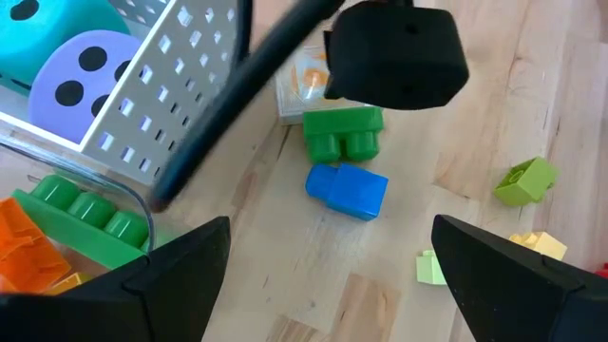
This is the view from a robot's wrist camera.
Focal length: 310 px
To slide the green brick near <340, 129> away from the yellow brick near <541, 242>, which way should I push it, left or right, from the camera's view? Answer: left
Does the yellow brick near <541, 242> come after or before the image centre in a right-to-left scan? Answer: before
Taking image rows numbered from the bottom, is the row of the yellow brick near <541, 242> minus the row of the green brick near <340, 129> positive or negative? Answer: negative
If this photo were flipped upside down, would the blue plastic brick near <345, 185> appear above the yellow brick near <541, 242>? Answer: no
